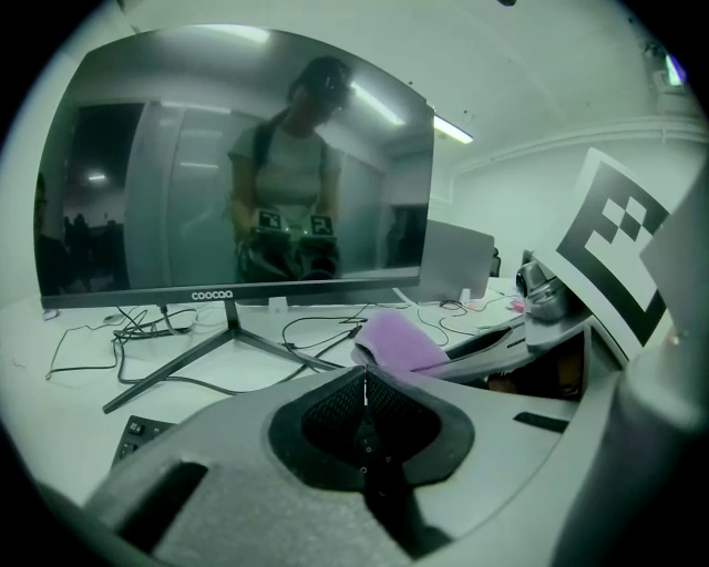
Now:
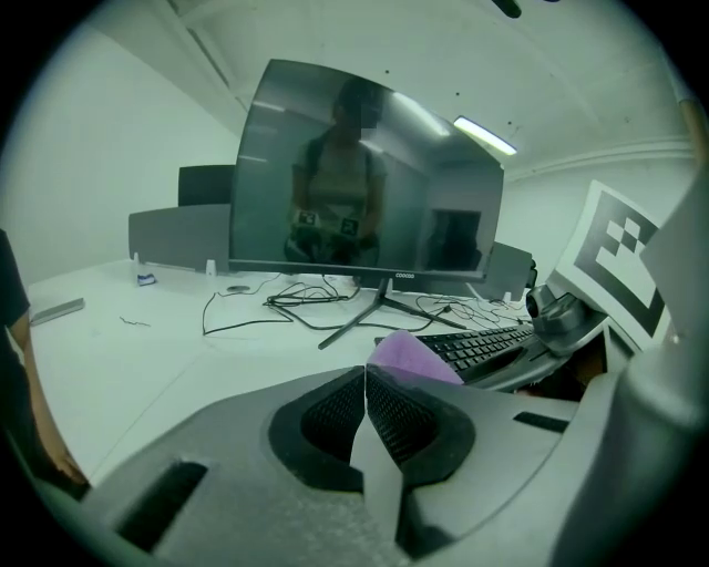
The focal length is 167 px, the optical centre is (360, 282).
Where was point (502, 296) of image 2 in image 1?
[458, 295]
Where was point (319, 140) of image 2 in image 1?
moved
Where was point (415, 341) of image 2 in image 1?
moved
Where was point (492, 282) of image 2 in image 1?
[443, 278]
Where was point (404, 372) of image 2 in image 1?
on the gripper
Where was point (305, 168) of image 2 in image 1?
moved
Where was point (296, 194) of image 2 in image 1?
moved
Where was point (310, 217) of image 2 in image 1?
moved
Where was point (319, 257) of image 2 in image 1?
moved
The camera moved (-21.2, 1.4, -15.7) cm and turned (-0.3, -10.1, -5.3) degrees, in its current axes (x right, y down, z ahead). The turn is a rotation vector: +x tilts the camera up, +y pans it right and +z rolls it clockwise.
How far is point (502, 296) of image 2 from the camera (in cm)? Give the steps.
Match in image 1: (458, 295)
Lens distortion: too large to triangulate
Estimated depth ≈ 60.3 cm
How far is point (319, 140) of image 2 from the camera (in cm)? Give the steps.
Match in image 1: it moved, so can't triangulate
Estimated depth ≈ 20.0 cm
